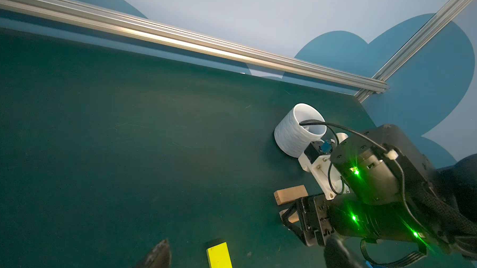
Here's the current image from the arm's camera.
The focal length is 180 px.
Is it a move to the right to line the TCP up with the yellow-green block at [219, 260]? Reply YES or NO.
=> NO.
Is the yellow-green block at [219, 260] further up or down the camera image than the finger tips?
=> In the camera image, the yellow-green block at [219, 260] appears further down.
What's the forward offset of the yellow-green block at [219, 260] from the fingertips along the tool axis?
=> It's 9.9 centimeters.
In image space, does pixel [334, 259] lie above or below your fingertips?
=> Pixel [334, 259] appears below the fingertips in the frame.
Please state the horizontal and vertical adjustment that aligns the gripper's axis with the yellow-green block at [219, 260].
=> The gripper should go 3.8 centimeters to the left and 17.1 centimeters down.
